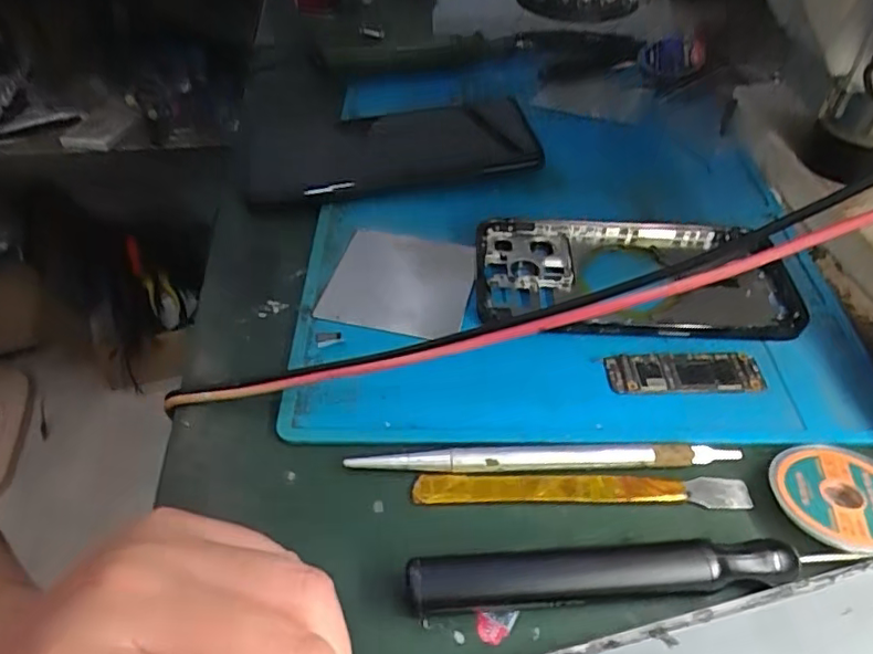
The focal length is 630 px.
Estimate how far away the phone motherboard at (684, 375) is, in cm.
26.2
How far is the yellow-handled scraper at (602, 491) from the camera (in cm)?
23.0
